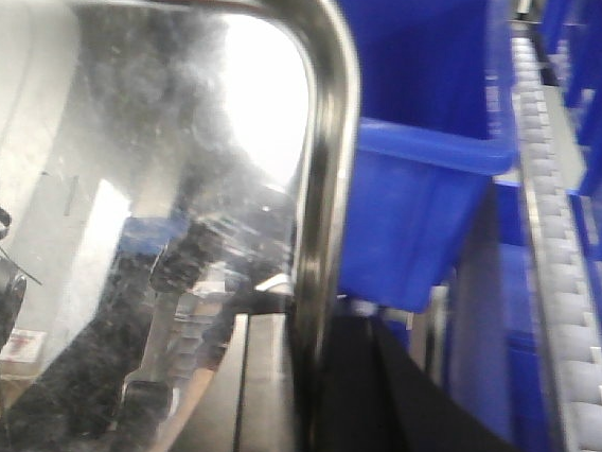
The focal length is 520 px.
From the camera's viewpoint, the closer of pixel (259, 440) and pixel (565, 432) is pixel (259, 440).
Taking depth into account, pixel (317, 189) and pixel (423, 413) are 6 cm apart.
The camera is separated from pixel (423, 413) by 8 cm.
The range from the camera to pixel (572, 209) is 57 cm.
